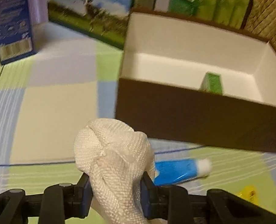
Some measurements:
Input: If you stretched a string from the spot at x=31, y=106 straight to the small green box at x=212, y=83, how long would it be, in cm?
Output: About 33.7 centimetres, straight-line.
Input: What's the camera's distance to the spot at x=61, y=144, in cm?
Output: The camera is 34.4 centimetres from the spot at x=61, y=144.
Input: How far back from the lens is the tall blue carton at x=7, y=1, in cm?
Output: Around 35.6 centimetres.
Input: What's the length of the vector from the tall blue carton at x=7, y=1 to the blue tube at x=179, y=170, in cm?
Output: It's about 44.2 centimetres.
Input: What's farther from the viewpoint: the blue tube at x=179, y=170 or the small green box at x=212, y=83?
Output: The small green box, it's more distant.
Input: How far off is the spot at x=100, y=176 from whoever took this picture, in cm?
Output: 12.6 centimetres or so.
Input: Looking at this photo, what's the depth of the open brown box at x=208, y=119, in cm?
Output: Roughly 33.0 centimetres.
Input: Need depth of the white gauze roll at x=113, y=147 from the camera. (in cm)
Output: Looks like 14.0 centimetres.
